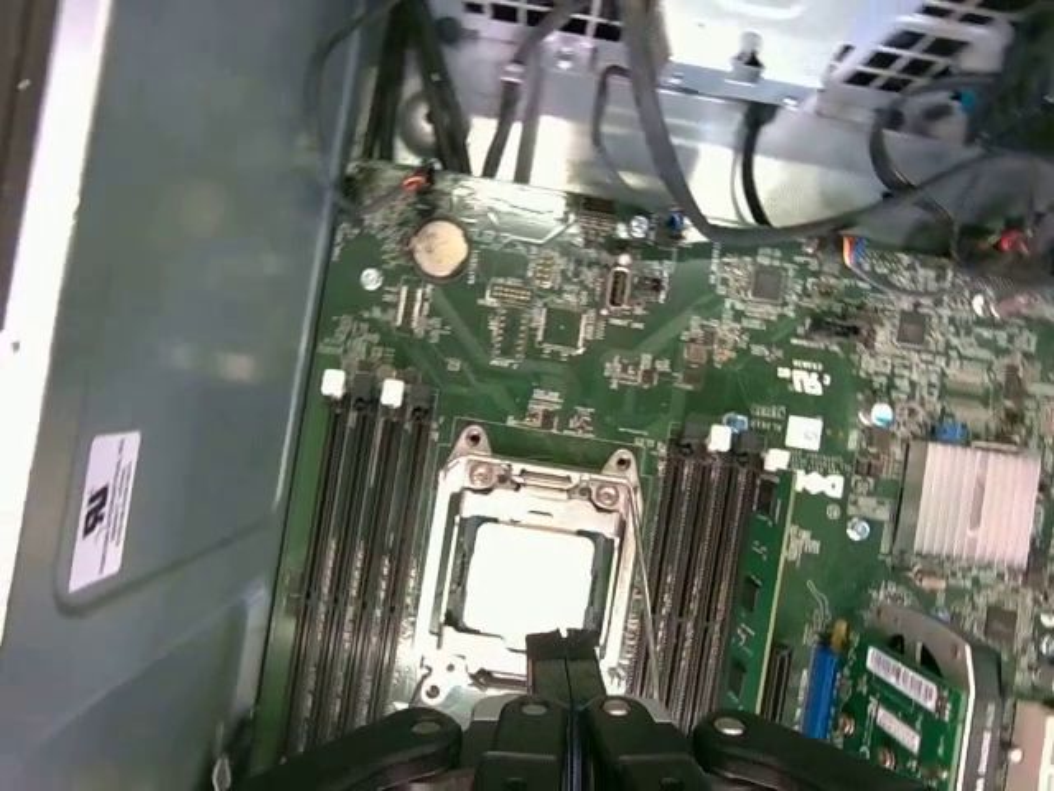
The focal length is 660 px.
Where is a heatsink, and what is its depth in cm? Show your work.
Position in the image: (967, 503)
Endpoints: (903, 493), (1035, 514)
Apparent size = sqrt((1035 - 903)^2 + (514 - 493)^2) = 134 px
True size ≈ 4.9 cm
Distance from the camera = focal length * true size / apparent size = 660 * 4.9 / 134 = 24.1 cm
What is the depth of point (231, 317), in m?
0.173
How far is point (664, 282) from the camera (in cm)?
24.4
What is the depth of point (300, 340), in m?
0.231
